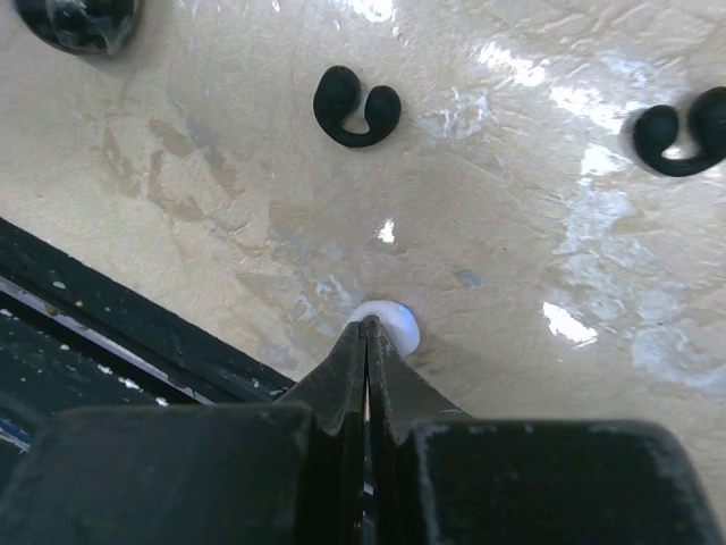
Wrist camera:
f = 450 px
camera to the point at (368, 92) distance pls
Answer:
About 144 millimetres
what is distance of the point at (640, 291) to the camera
Answer:
About 144 millimetres
I'd like to know which is nearer the camera: the point at (617, 328) or the point at (106, 187).
Answer:
The point at (617, 328)
Please give distance of the point at (108, 228) from the point at (399, 307).
Answer:
About 123 millimetres
Range to the point at (33, 278)?
Answer:
About 199 millimetres
